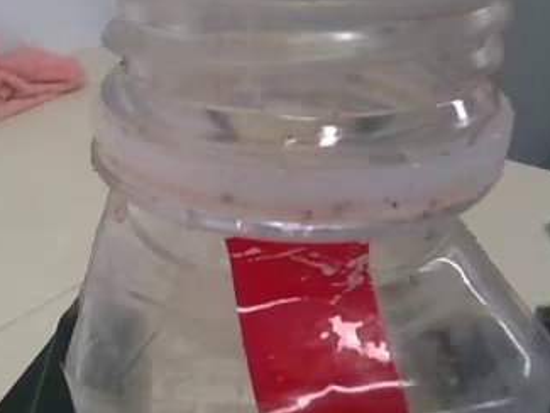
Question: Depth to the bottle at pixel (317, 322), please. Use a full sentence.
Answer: The scene depth at the bottle at pixel (317, 322) is 6.1cm.

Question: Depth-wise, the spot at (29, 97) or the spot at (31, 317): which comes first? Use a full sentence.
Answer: Of the spot at (29, 97) and the spot at (31, 317), the one in front from the camera's view is the spot at (31, 317).

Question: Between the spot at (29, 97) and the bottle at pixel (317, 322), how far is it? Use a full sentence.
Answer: The bottle at pixel (317, 322) and the spot at (29, 97) are 63.4cm apart.

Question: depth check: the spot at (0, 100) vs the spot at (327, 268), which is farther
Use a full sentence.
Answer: Looking at the spot at (0, 100) and the spot at (327, 268), the one further back is the spot at (0, 100).

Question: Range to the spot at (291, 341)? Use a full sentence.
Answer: From the look of it, the spot at (291, 341) is 6.1cm from the camera.

